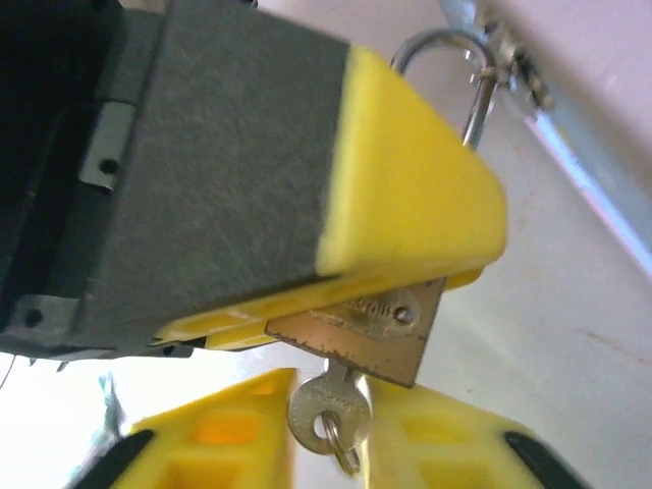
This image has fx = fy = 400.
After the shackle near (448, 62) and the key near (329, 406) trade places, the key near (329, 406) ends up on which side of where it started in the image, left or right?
right

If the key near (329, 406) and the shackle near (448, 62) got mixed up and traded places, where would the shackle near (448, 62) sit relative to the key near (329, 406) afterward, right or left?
left

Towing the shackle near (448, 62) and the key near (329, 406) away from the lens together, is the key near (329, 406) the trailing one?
yes

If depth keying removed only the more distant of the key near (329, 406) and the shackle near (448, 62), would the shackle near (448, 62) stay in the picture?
no

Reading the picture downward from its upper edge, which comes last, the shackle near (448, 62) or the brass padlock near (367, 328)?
the brass padlock

